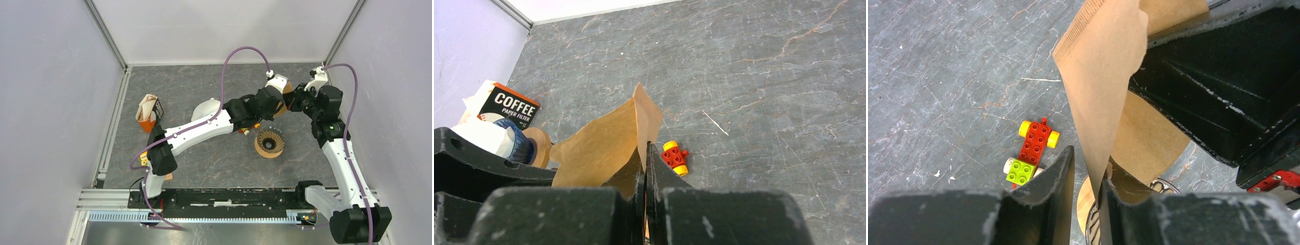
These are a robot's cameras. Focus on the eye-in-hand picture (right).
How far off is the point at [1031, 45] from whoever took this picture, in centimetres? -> 40.0 cm.
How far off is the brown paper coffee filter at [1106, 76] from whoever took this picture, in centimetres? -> 9.2 cm.
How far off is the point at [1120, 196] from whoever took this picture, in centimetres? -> 6.9 cm.
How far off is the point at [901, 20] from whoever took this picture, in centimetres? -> 39.1 cm.
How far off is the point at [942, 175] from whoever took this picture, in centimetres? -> 35.7 cm.
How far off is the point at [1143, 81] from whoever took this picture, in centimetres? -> 11.0 cm.
